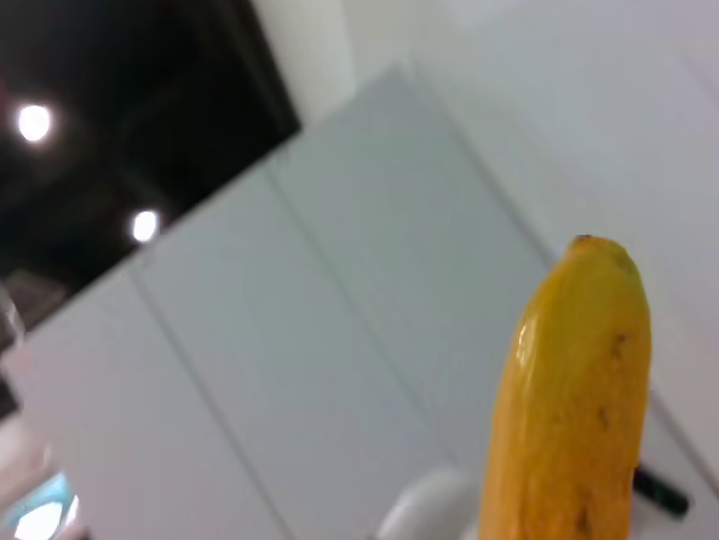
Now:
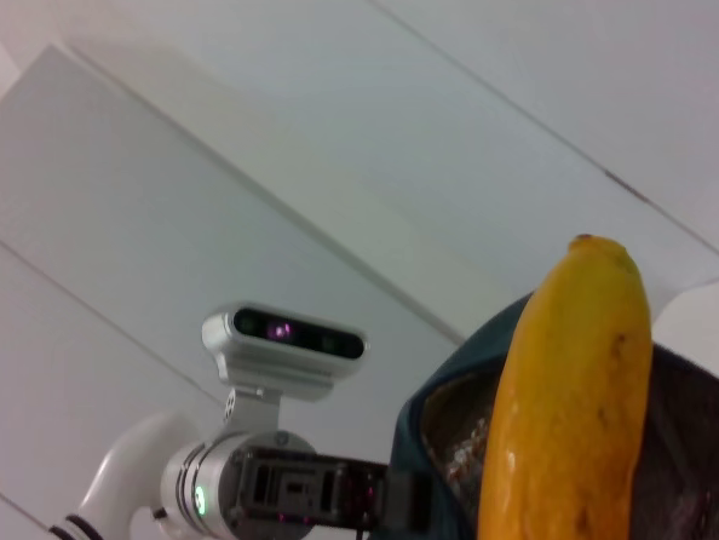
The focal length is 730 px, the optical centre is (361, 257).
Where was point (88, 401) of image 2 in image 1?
[334, 388]
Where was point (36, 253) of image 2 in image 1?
[331, 247]
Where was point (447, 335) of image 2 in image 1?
[690, 453]
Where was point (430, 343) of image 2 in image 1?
[669, 454]
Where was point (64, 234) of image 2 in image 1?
[358, 238]
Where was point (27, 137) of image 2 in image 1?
[353, 146]
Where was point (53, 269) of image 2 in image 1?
[340, 265]
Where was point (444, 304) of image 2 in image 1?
[702, 424]
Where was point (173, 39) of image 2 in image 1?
[525, 110]
